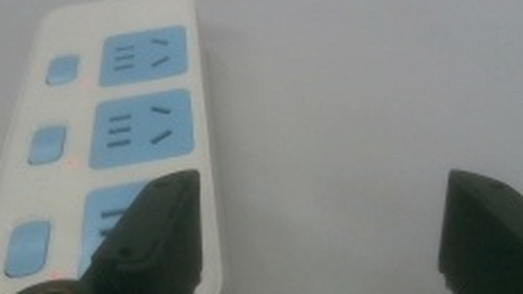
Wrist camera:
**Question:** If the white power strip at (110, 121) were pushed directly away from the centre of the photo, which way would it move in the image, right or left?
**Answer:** left

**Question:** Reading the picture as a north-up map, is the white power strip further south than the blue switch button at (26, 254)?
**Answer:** no

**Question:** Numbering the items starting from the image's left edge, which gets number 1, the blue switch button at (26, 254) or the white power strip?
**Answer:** the blue switch button

